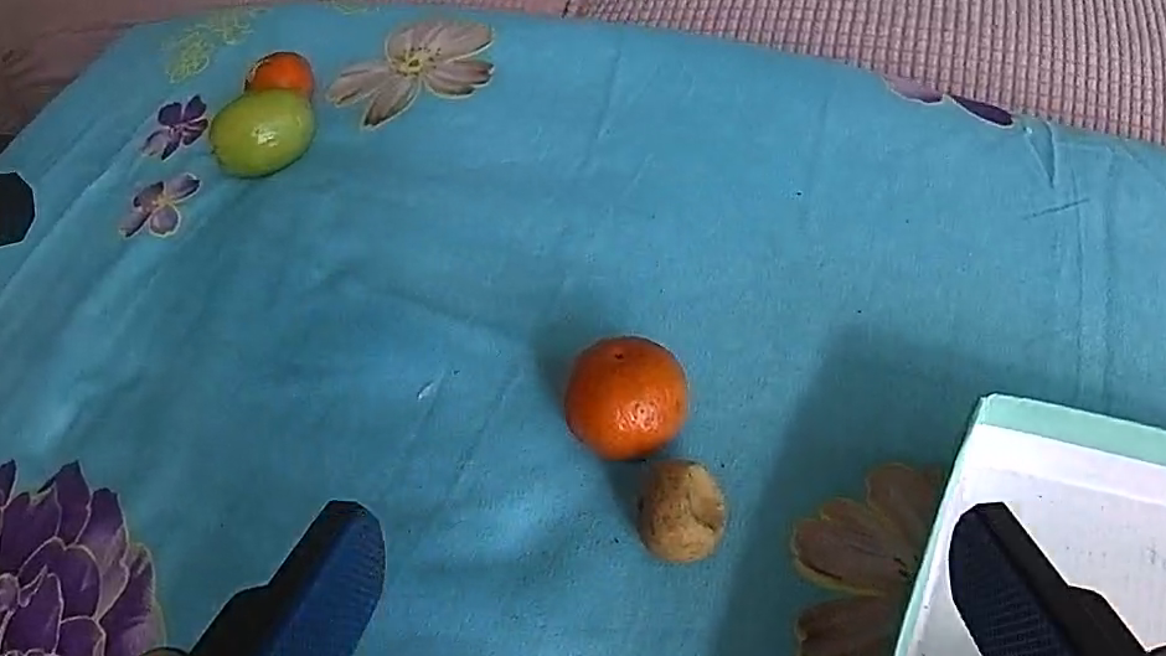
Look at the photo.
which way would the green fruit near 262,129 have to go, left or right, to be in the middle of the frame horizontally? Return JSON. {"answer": "right"}
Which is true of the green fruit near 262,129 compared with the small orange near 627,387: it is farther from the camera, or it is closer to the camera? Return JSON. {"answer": "farther"}
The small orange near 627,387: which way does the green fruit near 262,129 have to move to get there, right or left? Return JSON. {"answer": "right"}
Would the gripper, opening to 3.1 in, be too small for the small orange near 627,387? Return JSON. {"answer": false}
